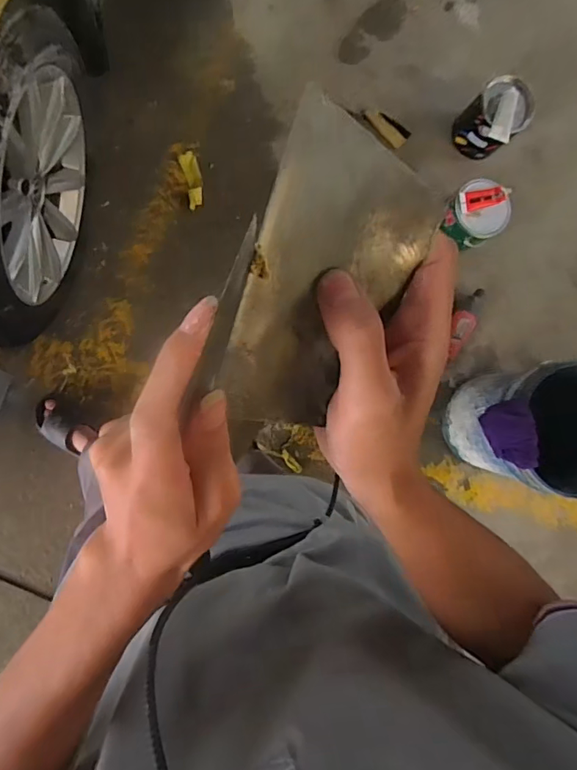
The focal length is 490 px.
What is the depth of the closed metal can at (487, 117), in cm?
134.9
